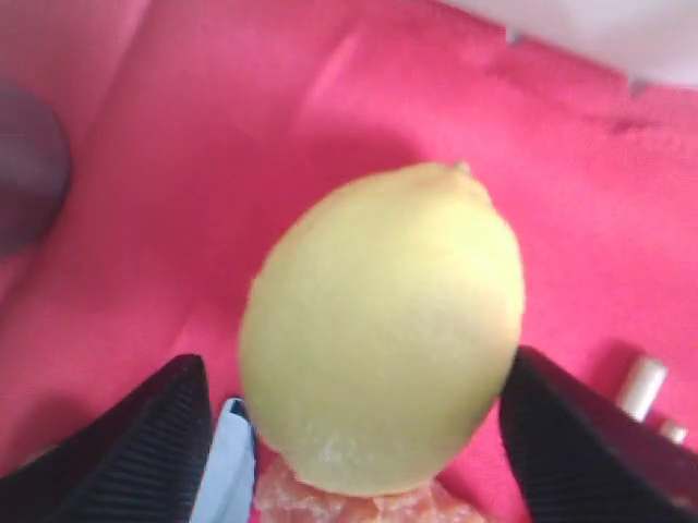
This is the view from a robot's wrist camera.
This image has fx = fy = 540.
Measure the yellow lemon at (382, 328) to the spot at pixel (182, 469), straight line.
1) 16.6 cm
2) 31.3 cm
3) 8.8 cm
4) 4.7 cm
4
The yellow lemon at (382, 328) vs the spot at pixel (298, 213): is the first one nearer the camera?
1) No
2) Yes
2
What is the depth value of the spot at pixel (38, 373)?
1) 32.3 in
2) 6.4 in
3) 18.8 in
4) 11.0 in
2
